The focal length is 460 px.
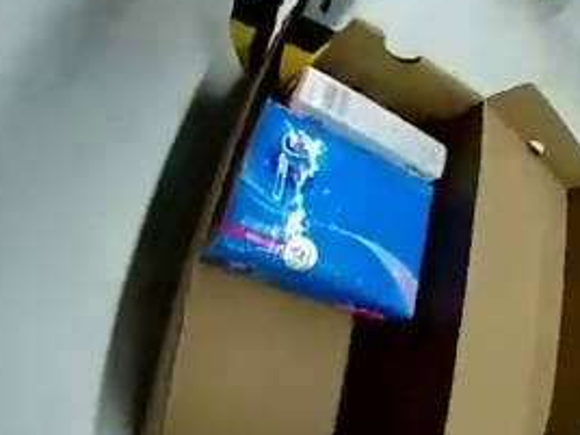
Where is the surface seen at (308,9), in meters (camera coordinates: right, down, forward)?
(0.006, -0.122, 0.249)

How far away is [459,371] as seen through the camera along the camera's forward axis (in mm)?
245

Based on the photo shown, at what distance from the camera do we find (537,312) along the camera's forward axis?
1.026ft

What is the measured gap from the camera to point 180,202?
298 millimetres

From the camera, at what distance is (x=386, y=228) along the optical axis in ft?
0.940

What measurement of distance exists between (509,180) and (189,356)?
0.849 ft

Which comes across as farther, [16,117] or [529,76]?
[529,76]

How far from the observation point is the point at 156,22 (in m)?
0.319

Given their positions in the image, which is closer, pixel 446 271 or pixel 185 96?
pixel 446 271

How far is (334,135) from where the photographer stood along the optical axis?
289 millimetres

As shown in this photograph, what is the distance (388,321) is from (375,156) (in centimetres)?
11.2

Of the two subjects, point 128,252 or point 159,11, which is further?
point 159,11

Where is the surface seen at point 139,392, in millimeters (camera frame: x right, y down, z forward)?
(-96, 104, 257)

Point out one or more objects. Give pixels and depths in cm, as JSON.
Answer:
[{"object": "shoe box", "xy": [306, 377], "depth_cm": 30.1}, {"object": "table", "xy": [16, 226], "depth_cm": 24.9}]

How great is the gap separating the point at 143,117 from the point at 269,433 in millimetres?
228

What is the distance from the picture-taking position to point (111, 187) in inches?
11.06

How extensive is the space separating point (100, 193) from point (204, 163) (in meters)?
0.075

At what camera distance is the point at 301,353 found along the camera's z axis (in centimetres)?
30.5
